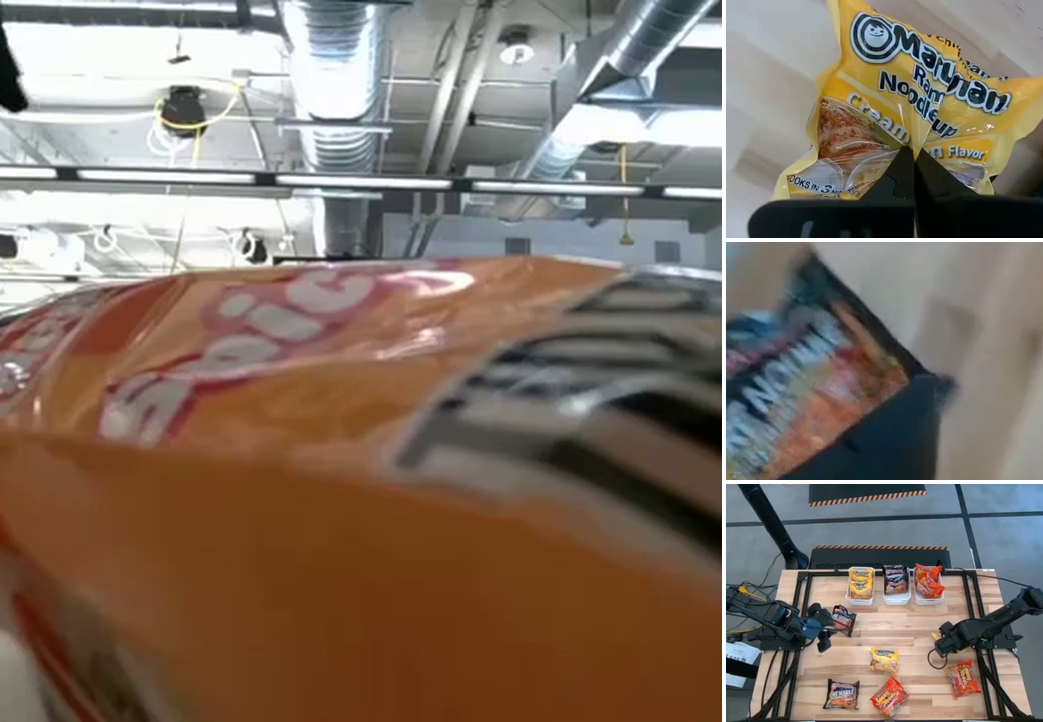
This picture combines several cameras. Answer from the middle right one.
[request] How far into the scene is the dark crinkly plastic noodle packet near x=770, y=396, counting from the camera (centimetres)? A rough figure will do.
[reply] 28 centimetres.
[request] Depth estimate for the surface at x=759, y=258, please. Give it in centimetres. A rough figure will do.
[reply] 35 centimetres.
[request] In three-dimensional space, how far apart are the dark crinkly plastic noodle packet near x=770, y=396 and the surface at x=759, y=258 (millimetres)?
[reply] 119 millimetres.
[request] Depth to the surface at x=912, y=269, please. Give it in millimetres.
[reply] 338 millimetres.
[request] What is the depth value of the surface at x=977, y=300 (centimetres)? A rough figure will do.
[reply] 33 centimetres.
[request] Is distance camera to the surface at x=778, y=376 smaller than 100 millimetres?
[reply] No.
